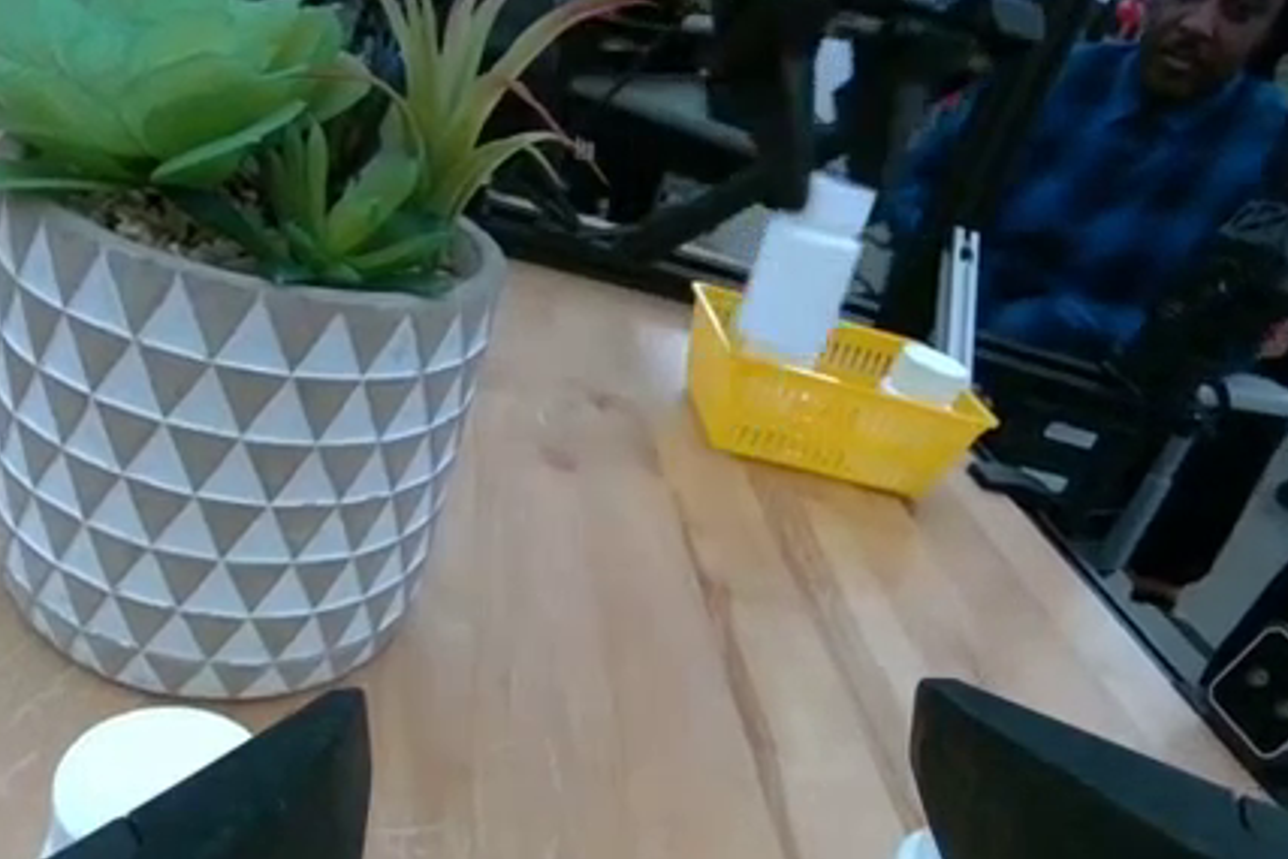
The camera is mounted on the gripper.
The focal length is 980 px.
From what you can see, is the bottle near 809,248 narrow enough to fit between fingers opened to 3 inches? Return a boolean.
True

Judging by the image, which way, down or up, should the bottle go to reach the basket near 788,414?
down

